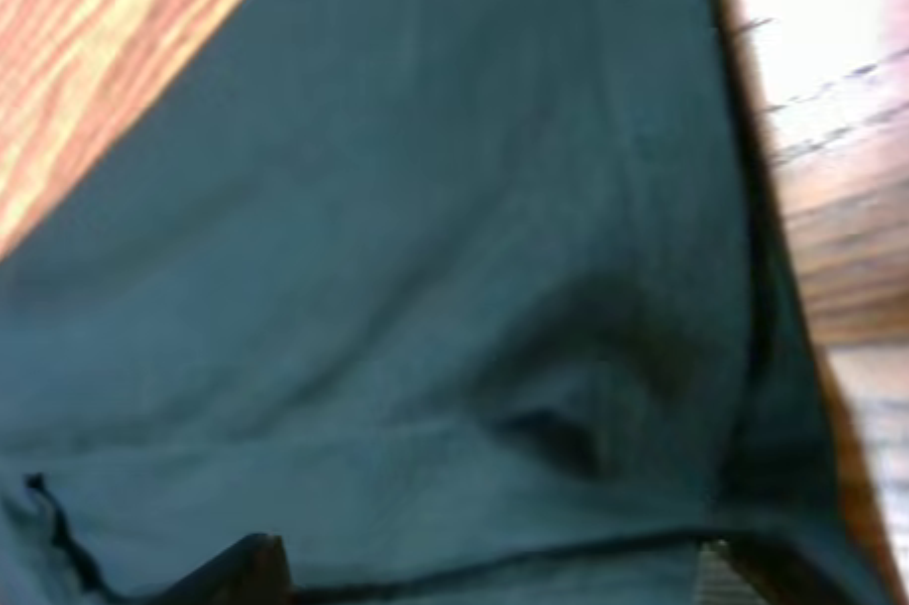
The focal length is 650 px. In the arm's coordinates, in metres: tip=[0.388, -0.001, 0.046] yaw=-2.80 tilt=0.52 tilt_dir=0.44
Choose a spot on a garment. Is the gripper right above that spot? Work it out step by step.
Garment: pixel (384, 328)
Spot straight below the gripper: (611, 405)
Offset right in the picture ≈ -0.061 m
Offset up in the picture ≈ 0.002 m
Picture right, in the arm's axes = (cos(yaw), sin(yaw)) = (cos(-2.80), sin(-2.80)) = (-0.942, -0.335)
Picture up, in the arm's axes = (-sin(yaw), cos(yaw)) = (0.335, -0.942)
Move = offset right × picture right + offset up × picture up = -0.061 × (-0.942, -0.335) + 0.002 × (0.335, -0.942) = (0.058, 0.019) m
New position = tip + move = (0.388, -0.001) + (0.058, 0.019) = (0.446, 0.018) m
Length of the move = √(0.058² + 0.019²) = 0.061 m
Lined up (within 0.02 m)? 0.061 ≥ 0.02, so no
